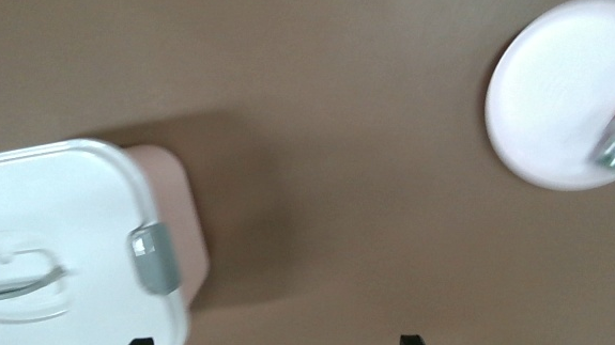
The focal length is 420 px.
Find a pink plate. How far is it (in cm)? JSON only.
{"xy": [558, 96], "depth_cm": 43.0}
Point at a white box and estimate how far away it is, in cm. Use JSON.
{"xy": [57, 256], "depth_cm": 39.2}
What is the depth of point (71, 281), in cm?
39.7
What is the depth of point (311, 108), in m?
0.474
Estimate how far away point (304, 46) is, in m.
0.457
